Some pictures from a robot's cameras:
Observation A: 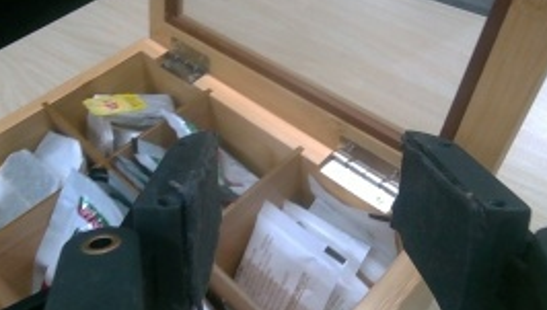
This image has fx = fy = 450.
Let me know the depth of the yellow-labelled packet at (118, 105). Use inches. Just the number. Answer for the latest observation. 10.3
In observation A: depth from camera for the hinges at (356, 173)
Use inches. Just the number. 8.2
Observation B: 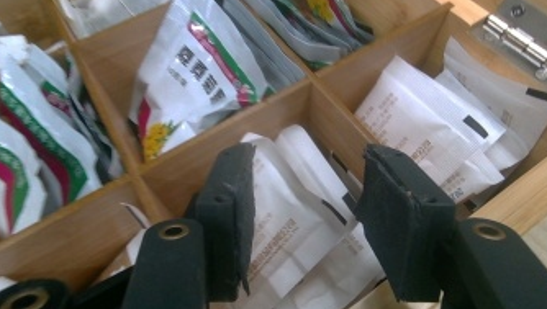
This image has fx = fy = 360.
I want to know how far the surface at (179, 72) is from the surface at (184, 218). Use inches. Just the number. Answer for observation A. 8.3
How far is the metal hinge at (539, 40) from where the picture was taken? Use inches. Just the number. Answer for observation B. 5.2
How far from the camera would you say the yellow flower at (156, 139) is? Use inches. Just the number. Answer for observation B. 5.7
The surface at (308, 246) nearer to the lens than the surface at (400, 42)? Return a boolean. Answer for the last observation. true
